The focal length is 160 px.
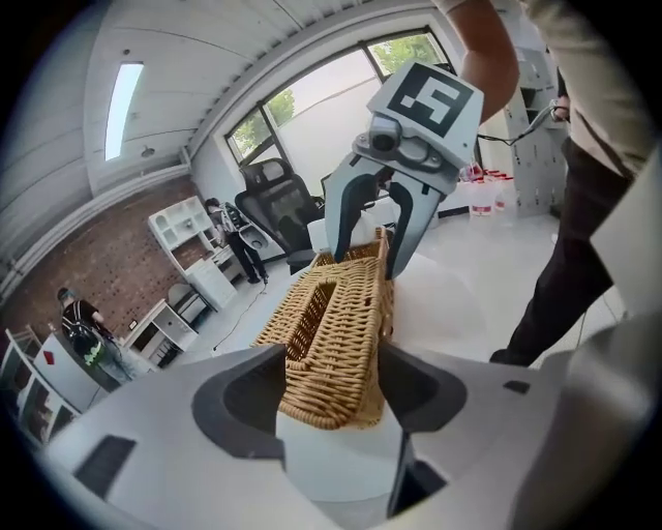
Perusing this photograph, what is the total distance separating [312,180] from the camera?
2.30 meters

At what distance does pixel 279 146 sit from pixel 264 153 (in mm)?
370

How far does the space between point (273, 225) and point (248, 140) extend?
2589 millimetres

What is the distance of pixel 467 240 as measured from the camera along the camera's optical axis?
1.26m

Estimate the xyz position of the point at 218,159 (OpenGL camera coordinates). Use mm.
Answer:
(-2024, 1882, -2068)

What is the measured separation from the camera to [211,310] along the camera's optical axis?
2.39 m

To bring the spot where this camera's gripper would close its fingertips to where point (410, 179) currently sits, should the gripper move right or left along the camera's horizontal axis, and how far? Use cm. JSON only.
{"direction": "right", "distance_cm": 6.0}

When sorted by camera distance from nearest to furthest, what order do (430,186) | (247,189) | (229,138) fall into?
(430,186) → (247,189) → (229,138)

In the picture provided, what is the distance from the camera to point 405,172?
118mm

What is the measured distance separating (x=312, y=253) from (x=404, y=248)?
0.49 metres

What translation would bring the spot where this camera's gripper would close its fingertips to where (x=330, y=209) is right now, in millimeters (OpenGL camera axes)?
(-11, 108, -37)

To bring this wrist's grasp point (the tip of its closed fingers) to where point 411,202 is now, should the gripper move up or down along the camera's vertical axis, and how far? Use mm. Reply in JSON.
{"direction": "up", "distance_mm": 109}

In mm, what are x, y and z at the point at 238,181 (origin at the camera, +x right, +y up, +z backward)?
(-1686, 1505, -2324)

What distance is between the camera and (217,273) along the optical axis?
227.2 centimetres

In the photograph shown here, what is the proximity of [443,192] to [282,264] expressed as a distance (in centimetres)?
283.5

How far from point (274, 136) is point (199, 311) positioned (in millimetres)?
3233

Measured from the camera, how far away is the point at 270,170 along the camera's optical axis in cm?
86.8

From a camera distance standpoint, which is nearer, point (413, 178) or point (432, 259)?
point (413, 178)

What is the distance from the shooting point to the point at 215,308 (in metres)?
2.25

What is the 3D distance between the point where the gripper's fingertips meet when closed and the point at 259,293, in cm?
237.1

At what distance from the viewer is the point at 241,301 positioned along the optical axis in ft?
7.14

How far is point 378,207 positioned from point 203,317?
341.7cm

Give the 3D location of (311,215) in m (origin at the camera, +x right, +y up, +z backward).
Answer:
(-0.148, 0.348, -1.043)

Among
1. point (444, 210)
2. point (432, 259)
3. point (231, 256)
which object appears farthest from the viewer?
point (231, 256)

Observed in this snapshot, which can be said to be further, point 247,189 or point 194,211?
point 194,211

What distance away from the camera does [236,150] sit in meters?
2.20
